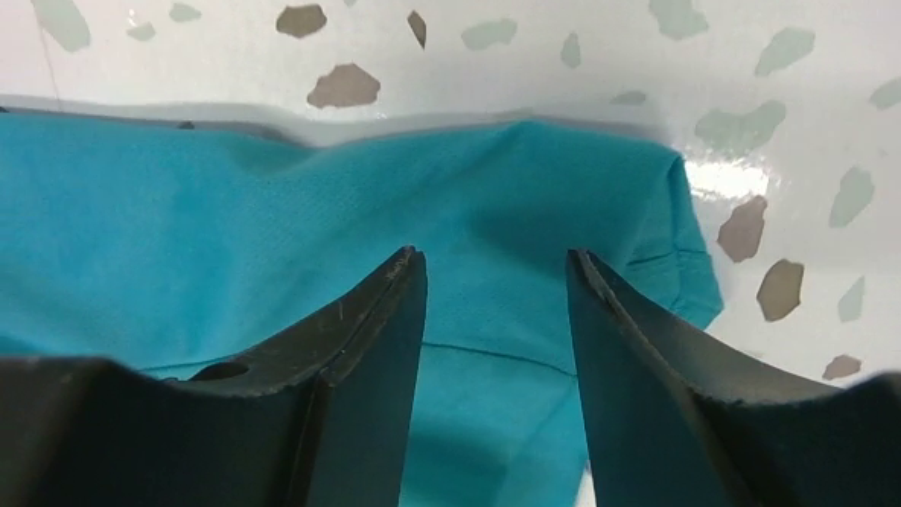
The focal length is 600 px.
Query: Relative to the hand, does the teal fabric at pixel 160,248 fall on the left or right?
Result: left
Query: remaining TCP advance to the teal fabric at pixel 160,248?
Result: about 2 cm
